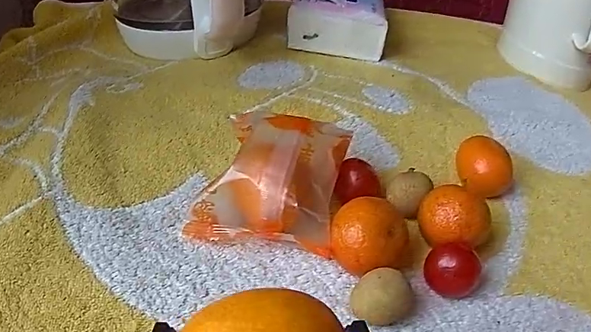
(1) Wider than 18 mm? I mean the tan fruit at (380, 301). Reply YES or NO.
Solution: YES
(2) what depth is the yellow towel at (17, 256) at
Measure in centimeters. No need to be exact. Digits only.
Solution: 23
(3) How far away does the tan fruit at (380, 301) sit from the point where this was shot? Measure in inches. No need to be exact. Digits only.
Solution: 8
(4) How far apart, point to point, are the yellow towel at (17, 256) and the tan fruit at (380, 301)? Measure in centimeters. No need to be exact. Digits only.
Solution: 19
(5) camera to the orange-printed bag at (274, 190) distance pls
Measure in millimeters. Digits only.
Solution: 227
